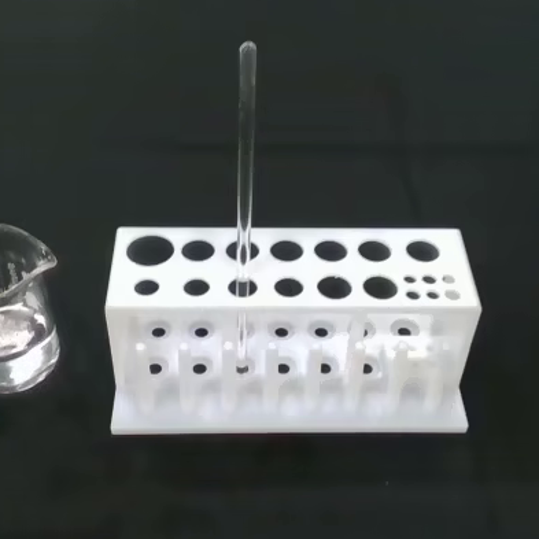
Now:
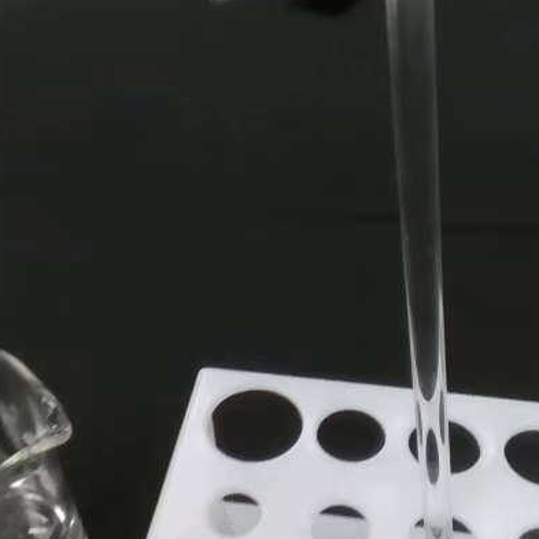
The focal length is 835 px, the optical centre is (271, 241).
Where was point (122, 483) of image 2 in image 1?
[68, 306]
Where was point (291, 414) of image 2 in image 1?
[167, 245]
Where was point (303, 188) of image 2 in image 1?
[153, 129]
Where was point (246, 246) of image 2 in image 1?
[120, 168]
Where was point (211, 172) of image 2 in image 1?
[88, 120]
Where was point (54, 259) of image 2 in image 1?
out of view
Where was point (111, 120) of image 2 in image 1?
[7, 85]
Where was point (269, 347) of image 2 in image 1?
hidden
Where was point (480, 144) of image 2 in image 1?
[266, 93]
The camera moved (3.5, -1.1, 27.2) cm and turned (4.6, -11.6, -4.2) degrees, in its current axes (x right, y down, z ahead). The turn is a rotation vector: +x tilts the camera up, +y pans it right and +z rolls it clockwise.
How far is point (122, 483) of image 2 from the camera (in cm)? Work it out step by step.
In image 1: (68, 306)
Lens distortion: small
Corrected for the turn = (68, 306) rotated by (-4.6, 11.6, 4.2) degrees = (233, 363)
Disparity in y = 363 - 483 = -120 px
Pixels from centre = 363 - 241 = 122 px
Depth = (focal length * move down - pixels from centre * move ahead) / disparity = (835 * (-1.1) - 122 * 27.2) / (-120) = (-918.5 - 3318.4) / (-120) = -4236.9 / (-120) = 35.3 cm
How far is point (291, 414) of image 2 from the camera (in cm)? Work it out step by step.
In image 1: (167, 245)
Lens distortion: small
Corrected for the turn = (167, 245) rotated by (-4.6, 11.6, 4.2) degrees = (334, 311)
Disparity in y = 311 - 414 = -103 px
Pixels from centre = 311 - 241 = 70 px
Depth = (focal length * move down - pixels from centre * move ahead) / disparity = (835 * (-1.1) - 70 * 27.2) / (-103) = (-918.5 - 1904) / (-103) = -2822.5 / (-103) = 27.4 cm
